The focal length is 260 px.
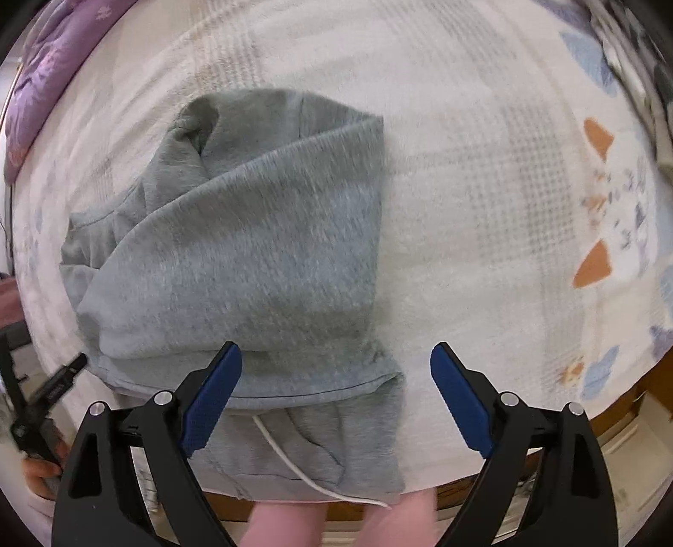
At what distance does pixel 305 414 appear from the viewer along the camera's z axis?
8.51 inches

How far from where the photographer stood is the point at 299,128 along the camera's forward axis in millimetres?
174

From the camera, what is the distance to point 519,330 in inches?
7.16

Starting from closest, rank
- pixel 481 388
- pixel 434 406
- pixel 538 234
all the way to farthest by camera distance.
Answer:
pixel 481 388 < pixel 538 234 < pixel 434 406

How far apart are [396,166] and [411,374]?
0.16 metres

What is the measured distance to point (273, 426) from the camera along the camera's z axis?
0.23 meters

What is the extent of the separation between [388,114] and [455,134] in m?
0.05

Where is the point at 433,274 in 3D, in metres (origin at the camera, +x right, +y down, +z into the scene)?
(0.073, 0.001, 0.190)

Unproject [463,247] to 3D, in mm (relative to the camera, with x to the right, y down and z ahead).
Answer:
(95, -20, 181)

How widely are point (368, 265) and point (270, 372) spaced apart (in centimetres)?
11.0

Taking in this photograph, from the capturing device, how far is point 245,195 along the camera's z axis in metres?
0.17

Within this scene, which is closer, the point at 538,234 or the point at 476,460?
the point at 538,234

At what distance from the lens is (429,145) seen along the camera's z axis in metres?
0.17

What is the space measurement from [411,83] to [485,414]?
0.730 feet

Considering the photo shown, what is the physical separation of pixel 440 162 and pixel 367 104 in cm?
7.3

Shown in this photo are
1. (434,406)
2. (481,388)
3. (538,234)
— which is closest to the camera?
(481,388)

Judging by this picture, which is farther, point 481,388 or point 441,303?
point 441,303

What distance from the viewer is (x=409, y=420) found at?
20.7 cm

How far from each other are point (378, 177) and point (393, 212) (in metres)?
0.03

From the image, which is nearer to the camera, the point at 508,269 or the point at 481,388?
the point at 481,388

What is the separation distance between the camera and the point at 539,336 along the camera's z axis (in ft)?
0.59

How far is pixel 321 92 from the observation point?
0.18 meters

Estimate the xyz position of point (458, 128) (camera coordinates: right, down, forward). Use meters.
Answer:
(0.094, -0.112, 0.167)
